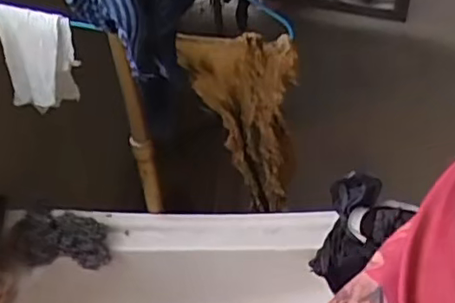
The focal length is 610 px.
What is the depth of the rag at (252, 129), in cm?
87.2
